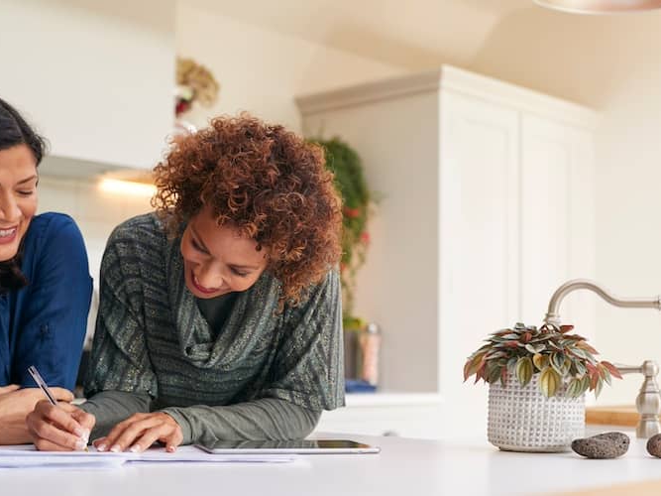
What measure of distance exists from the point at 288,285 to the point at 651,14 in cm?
342

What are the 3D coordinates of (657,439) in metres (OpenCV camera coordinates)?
(0.44, 0.26, 1.50)

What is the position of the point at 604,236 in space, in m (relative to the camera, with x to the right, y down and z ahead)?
(1.20, -0.05, 4.86)

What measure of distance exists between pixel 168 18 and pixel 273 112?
36.4 inches

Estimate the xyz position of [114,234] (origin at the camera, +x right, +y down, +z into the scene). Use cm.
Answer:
(-36, -2, 187)

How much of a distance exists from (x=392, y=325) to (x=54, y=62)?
1.71 meters

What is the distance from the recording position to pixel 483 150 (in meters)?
4.42

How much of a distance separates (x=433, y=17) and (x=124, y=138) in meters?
1.77

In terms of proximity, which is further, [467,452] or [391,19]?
[391,19]

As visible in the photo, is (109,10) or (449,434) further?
(449,434)

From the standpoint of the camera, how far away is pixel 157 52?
366cm

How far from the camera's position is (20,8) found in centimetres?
331

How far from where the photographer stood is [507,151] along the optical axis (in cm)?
453

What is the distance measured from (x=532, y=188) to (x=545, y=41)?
745mm

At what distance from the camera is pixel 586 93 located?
491 centimetres

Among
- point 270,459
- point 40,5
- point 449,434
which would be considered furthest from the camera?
point 449,434

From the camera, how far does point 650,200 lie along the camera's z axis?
15.3ft

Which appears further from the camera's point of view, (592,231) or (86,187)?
(592,231)

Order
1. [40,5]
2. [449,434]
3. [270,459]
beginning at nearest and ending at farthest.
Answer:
[270,459]
[40,5]
[449,434]

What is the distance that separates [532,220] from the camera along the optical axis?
4645mm

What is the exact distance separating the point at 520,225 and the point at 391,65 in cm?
99

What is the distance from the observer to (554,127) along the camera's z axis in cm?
473

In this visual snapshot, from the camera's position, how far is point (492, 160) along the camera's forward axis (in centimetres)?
445
